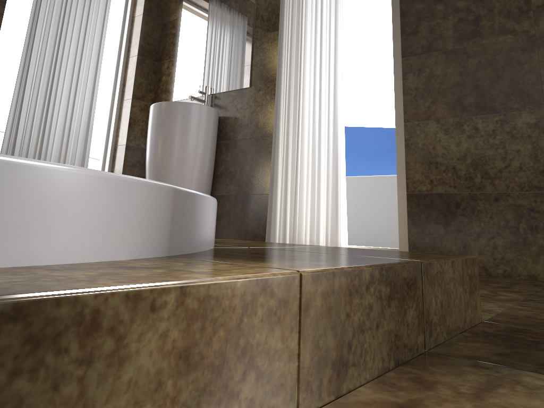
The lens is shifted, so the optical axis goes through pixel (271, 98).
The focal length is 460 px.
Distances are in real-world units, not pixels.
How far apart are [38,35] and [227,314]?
10.0 ft

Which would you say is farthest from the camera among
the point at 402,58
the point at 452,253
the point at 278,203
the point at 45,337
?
the point at 278,203

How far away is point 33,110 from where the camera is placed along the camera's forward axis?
2.86m

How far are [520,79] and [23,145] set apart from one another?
2.76 m

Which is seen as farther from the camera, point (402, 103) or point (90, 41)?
point (90, 41)

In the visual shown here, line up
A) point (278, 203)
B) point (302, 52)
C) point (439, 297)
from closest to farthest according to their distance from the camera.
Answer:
point (439, 297) → point (278, 203) → point (302, 52)

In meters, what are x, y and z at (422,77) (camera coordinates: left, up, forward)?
(-0.78, 0.11, 2.38)

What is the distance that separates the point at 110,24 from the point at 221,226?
202 centimetres

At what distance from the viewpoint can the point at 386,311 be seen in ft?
1.89

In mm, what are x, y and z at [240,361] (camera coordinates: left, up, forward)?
(25, -205, 359)

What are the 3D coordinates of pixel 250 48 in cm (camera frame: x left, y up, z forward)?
(15, 34, 317)

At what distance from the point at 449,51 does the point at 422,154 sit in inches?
21.2

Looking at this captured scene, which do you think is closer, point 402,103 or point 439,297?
point 439,297

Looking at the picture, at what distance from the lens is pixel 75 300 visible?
26 centimetres

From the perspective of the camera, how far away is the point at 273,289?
40 cm

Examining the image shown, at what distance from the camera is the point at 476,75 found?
7.29 feet

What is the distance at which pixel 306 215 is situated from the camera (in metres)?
2.55

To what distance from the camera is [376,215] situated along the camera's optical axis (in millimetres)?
5023

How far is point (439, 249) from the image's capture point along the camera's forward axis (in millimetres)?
2130

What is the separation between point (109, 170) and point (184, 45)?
111 centimetres

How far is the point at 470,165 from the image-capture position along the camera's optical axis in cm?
214

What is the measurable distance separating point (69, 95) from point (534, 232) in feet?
9.09

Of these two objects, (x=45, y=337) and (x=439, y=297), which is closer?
(x=45, y=337)
